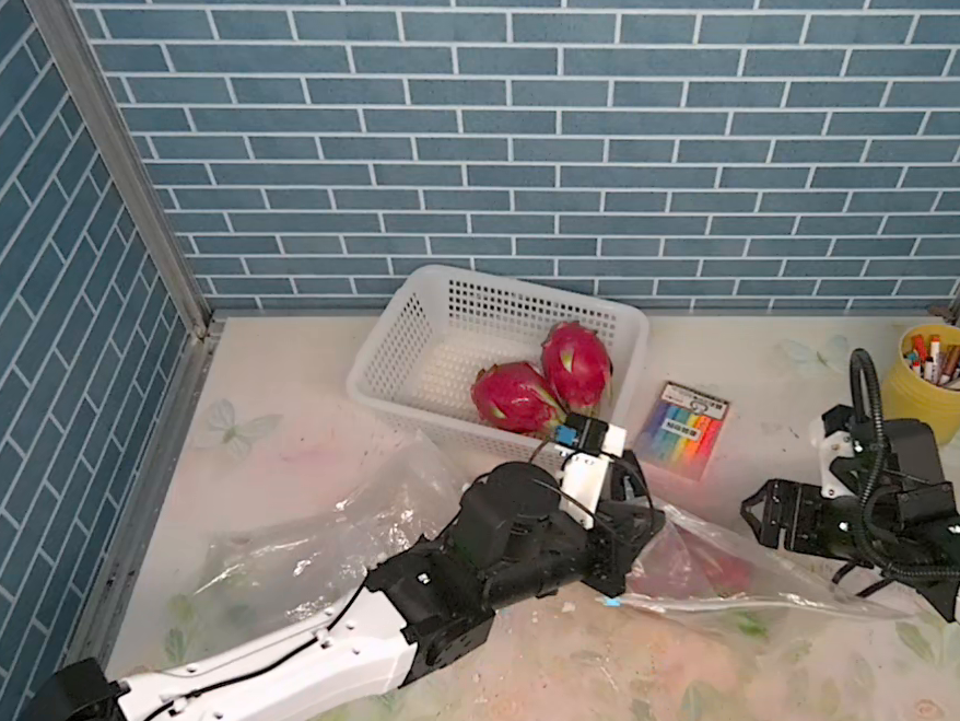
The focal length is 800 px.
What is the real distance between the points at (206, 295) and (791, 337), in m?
0.90
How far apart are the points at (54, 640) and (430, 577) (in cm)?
58.9
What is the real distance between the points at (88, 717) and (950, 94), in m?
1.08
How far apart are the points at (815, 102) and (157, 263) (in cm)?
92.4
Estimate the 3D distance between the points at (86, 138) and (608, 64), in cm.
64.6
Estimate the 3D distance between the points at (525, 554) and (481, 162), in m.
0.63
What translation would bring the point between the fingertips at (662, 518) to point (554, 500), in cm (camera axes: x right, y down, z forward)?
-10.0, -3.8, -15.6
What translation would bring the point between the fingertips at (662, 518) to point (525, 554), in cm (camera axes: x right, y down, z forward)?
-12.2, 0.3, -14.9
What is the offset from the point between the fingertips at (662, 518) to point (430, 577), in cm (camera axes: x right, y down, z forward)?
-19.3, 2.0, -15.0
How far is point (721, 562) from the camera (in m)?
0.82
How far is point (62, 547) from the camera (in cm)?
93.3
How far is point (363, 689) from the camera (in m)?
0.54
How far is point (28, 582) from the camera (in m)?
0.86
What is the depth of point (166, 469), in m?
1.08
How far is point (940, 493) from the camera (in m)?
0.65
